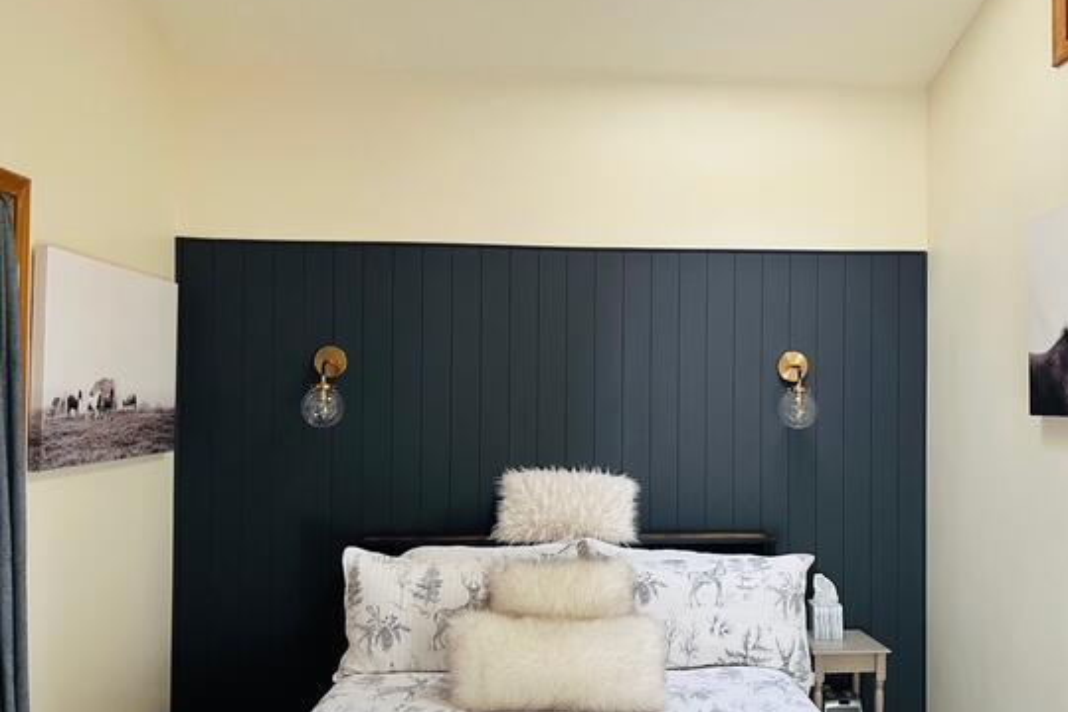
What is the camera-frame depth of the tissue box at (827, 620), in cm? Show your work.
Opposite edges: (832, 603), (832, 643)
Physical size across the line of sight ≈ 14.0 cm
Size in pixels = 643 - 603 = 40 px
Focal length ≈ 950 px
Depth = focal length × physical size / size in pixels = 950 × 14.0 / 40 = 332.5 cm
